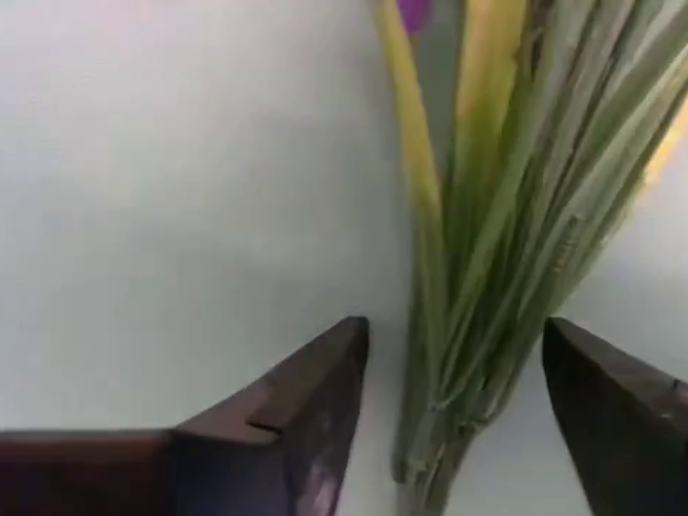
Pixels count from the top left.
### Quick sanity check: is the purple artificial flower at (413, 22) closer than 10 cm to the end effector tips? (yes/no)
Yes

